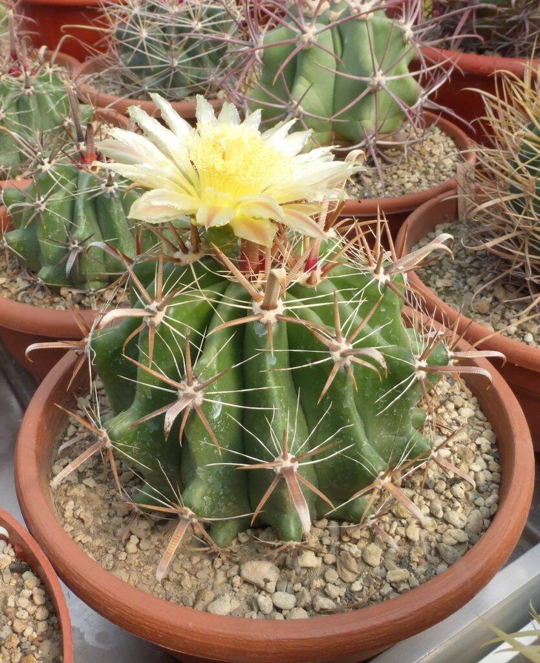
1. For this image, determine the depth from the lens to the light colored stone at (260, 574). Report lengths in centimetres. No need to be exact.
31
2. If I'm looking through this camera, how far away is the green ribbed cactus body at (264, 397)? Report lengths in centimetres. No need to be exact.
29
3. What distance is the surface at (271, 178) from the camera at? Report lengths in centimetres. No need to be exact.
28
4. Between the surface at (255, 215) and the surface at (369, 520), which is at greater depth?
surface at (369, 520)
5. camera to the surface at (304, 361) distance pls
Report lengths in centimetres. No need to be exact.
29
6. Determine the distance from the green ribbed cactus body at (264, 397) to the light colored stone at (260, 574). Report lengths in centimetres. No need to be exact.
6
